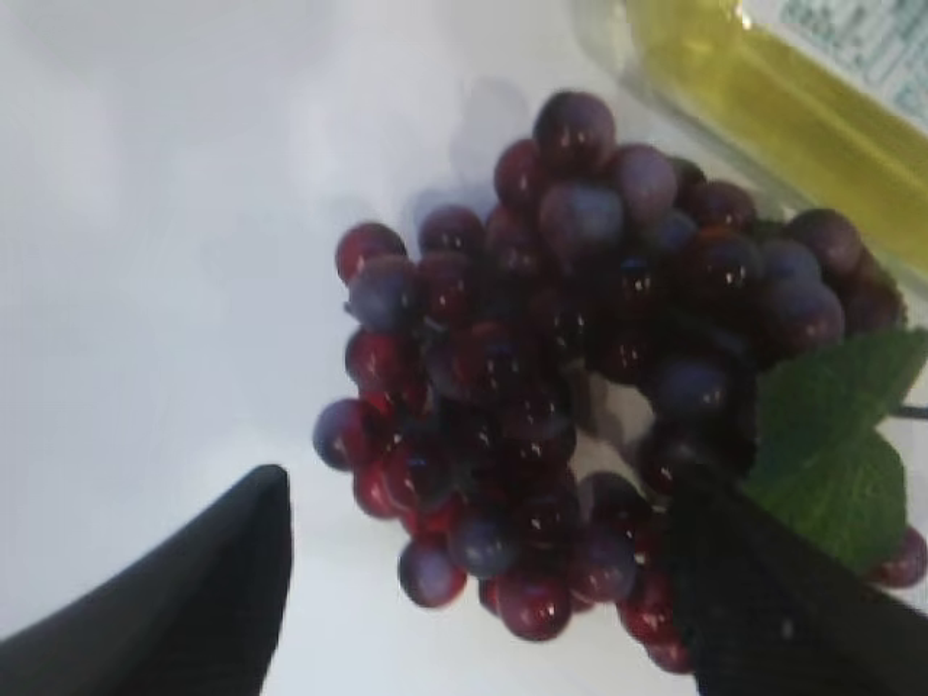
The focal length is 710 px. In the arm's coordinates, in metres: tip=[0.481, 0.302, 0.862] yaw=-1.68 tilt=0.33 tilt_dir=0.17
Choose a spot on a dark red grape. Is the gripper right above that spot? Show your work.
Dark red grape: pixel (551, 405)
Going straight down, the gripper lands at: (495, 443)
Error right in the picture ≈ 0.014 m
Error up in the picture ≈ 0.011 m
Picture right, in the arm's axes = (cos(yaw), sin(yaw)) = (cos(-1.68), sin(-1.68)) = (-0.109, -0.994)
Picture up, in the arm's axes = (-sin(yaw), cos(yaw)) = (0.994, -0.109)
Move = error right × picture right + error up × picture up = 0.014 × (-0.109, -0.994) + 0.011 × (0.994, -0.109) = (0.009, -0.015) m
New position = tip + move = (0.481, 0.302) + (0.009, -0.015) = (0.490, 0.287) m
Distance to move = √(0.009² + (-0.015)²) = 0.017 m
Lined up (within 0.02 m)? 0.017 < 0.02, so yes
